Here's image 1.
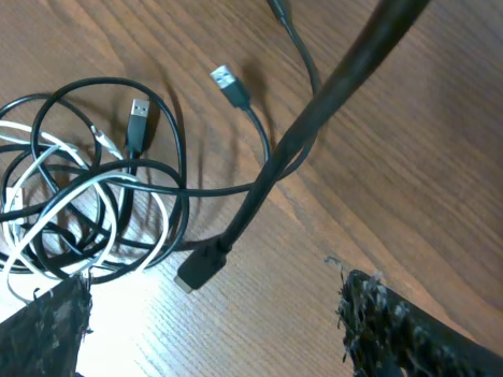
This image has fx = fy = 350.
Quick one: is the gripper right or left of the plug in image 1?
Right
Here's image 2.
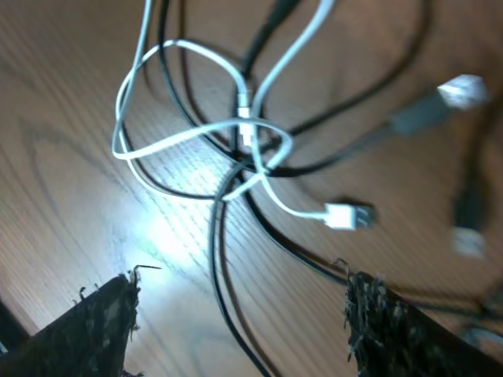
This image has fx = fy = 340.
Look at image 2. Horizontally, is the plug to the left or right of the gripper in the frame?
Right
